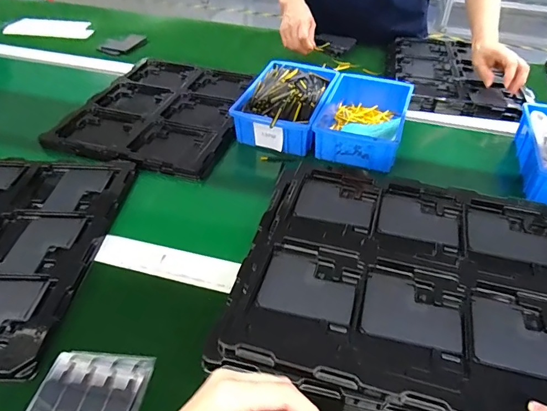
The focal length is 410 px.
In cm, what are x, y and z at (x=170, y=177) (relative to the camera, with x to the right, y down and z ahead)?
(-15.7, -4.4, 64.4)

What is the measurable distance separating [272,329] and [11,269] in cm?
33.1

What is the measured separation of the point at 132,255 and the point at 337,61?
0.657 metres

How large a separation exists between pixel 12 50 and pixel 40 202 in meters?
0.620

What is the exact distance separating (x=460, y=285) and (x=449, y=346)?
6.9 centimetres

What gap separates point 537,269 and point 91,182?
1.923 feet

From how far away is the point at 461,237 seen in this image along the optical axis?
44.1 centimetres

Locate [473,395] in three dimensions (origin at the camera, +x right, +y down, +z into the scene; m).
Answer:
(0.162, 0.153, 0.317)

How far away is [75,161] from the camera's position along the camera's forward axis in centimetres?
65.4

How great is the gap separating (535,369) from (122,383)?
1.218 ft

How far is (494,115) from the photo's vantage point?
28.92 inches

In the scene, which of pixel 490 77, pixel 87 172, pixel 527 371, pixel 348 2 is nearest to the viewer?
pixel 527 371

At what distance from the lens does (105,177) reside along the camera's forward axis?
2.031 ft

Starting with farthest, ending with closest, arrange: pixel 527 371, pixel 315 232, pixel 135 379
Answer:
pixel 315 232, pixel 135 379, pixel 527 371

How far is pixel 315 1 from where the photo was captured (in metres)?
1.014

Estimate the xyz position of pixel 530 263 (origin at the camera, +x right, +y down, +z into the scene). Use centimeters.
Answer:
(27.6, 6.1, 41.3)

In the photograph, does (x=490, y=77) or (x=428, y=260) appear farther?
(x=490, y=77)

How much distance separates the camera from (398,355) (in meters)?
0.346

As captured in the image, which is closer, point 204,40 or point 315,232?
point 315,232

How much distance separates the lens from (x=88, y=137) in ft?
2.369

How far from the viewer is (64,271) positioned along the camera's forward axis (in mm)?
490

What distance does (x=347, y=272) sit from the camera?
411mm
